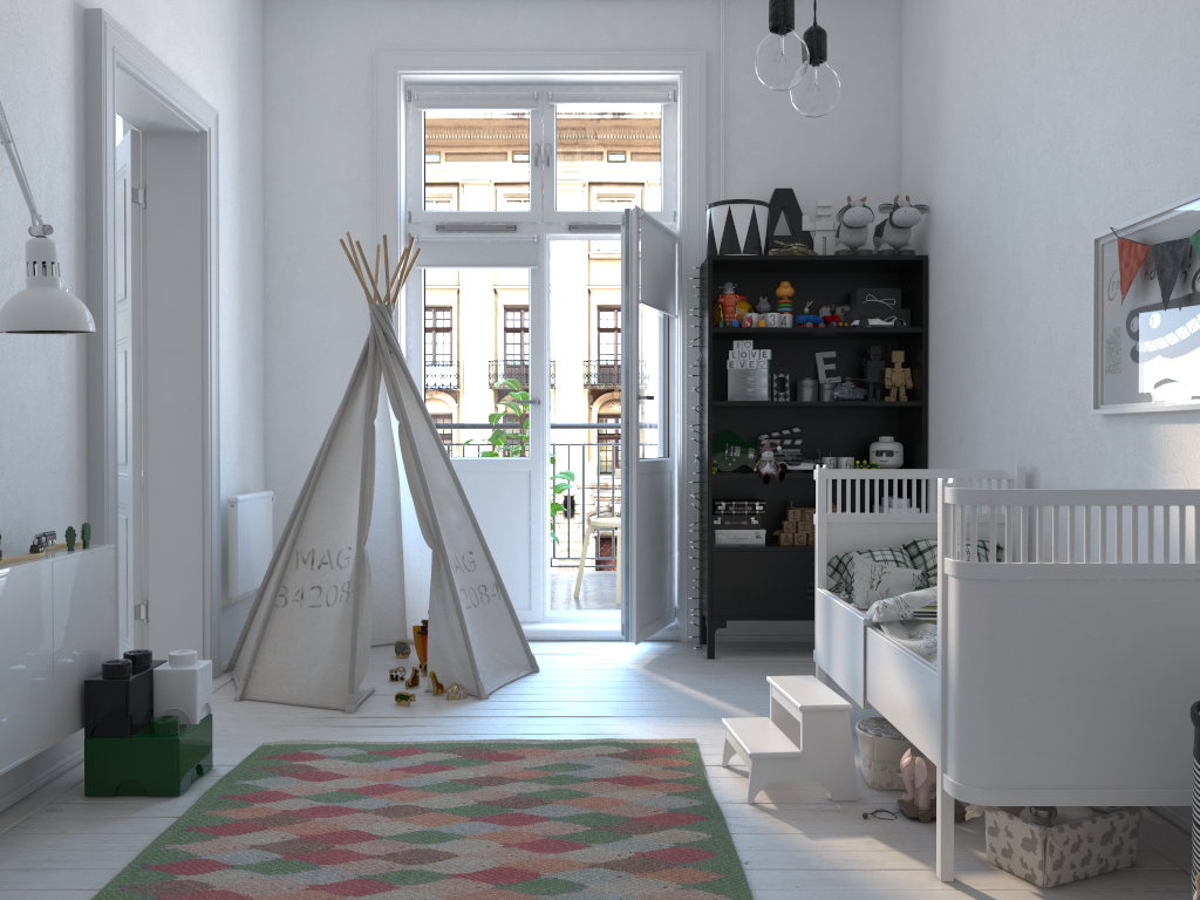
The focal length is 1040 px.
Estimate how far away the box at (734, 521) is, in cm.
450.8
